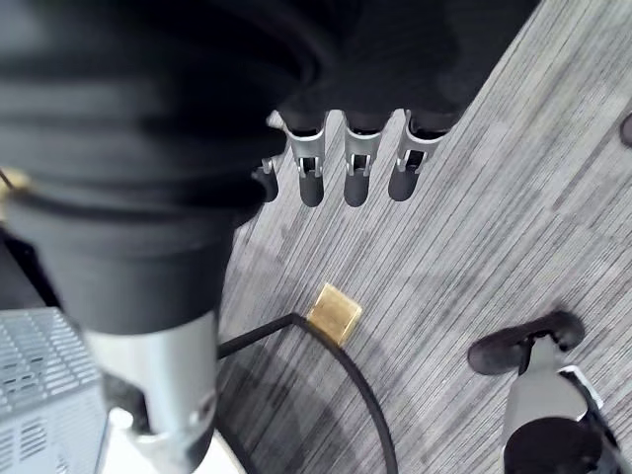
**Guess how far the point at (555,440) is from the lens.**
25.0 cm

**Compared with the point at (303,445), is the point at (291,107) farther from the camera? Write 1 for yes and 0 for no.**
0

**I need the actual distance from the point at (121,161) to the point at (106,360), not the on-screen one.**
4.9 cm

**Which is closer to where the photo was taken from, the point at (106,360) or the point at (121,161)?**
the point at (121,161)

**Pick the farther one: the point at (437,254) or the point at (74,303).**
the point at (437,254)

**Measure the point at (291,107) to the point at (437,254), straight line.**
58.6 cm

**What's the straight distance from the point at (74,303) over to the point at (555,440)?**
35.6 cm

